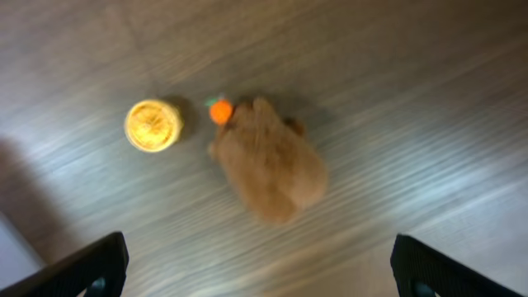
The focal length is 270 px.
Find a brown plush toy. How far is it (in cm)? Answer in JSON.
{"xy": [272, 164], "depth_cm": 21.2}
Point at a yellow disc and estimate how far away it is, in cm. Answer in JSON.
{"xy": [153, 122], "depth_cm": 26.4}
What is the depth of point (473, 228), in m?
0.30
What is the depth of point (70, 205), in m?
0.30
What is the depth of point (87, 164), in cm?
29.7
